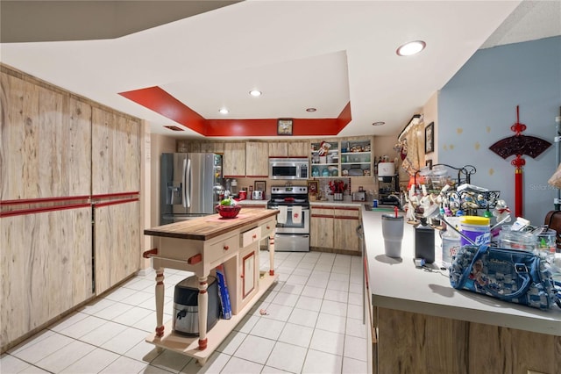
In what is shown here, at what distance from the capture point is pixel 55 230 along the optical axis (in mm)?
2008

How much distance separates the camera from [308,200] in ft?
14.9

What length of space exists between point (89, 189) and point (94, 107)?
0.87m

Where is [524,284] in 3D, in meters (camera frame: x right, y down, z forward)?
(0.72, 0.29, 0.65)

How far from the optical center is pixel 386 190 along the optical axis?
4.26 m

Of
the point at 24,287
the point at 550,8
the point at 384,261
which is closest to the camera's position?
the point at 384,261

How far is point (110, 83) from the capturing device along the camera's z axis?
6.37ft

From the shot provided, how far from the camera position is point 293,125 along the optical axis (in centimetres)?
412

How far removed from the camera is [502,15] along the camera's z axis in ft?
3.69

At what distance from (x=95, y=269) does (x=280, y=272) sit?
219cm

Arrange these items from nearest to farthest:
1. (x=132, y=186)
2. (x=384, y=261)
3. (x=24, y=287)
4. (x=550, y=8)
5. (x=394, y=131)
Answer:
(x=384, y=261) < (x=550, y=8) < (x=24, y=287) < (x=132, y=186) < (x=394, y=131)

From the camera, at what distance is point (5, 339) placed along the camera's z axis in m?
1.68

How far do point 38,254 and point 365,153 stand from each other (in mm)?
4496

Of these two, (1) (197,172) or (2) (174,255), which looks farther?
(1) (197,172)

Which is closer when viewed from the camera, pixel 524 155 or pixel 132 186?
pixel 524 155

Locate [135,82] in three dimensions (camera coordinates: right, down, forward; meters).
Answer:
(-1.26, -0.91, 1.93)

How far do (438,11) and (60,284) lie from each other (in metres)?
3.45

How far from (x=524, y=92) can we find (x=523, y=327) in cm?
209

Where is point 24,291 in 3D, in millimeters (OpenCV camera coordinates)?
(-2051, 838, 1781)

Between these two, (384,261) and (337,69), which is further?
(337,69)

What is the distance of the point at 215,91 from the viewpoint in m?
2.86

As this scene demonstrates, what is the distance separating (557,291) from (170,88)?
3.41 m

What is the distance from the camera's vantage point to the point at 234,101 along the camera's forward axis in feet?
10.6
